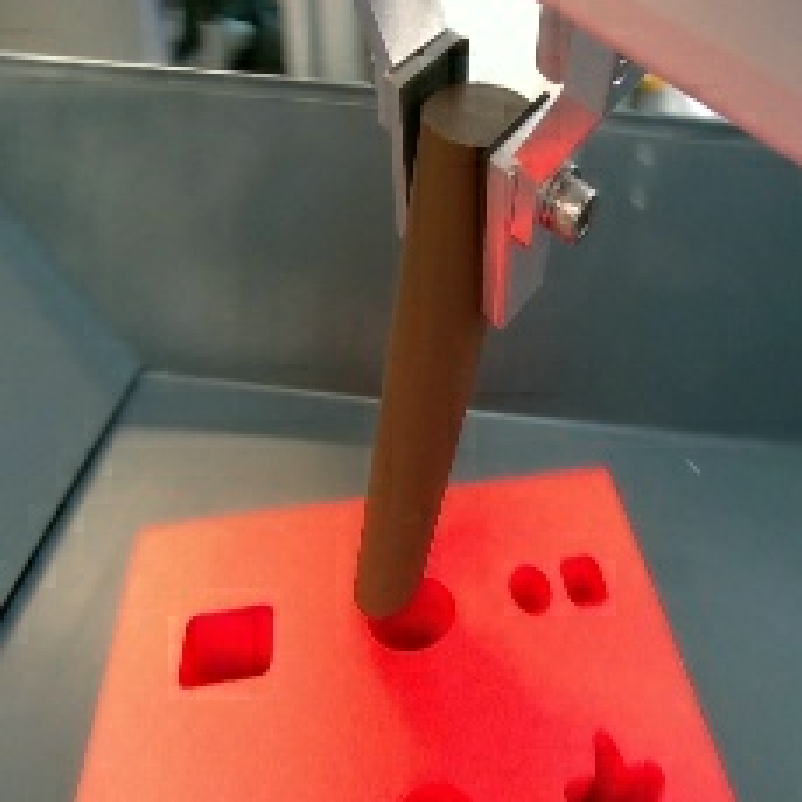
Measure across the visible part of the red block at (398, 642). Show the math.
Actual size ≈ 23.0 cm
Opposite edges: (113, 642), (674, 642)
Size in pixels = 674 − 113 = 561 px
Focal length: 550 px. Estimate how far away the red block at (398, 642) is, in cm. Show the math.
Distance from the camera = focal length × actual size ÷ size in pixels = 550 × 23.0 ÷ 561 = 22.5 cm
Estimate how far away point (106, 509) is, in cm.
31.1
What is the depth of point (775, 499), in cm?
34.1
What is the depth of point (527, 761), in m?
0.199
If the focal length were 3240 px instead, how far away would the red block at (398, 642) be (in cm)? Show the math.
Distance from the camera = focal length × actual size ÷ size in pixels = 3240 × 23.0 ÷ 561 = 132.8 cm
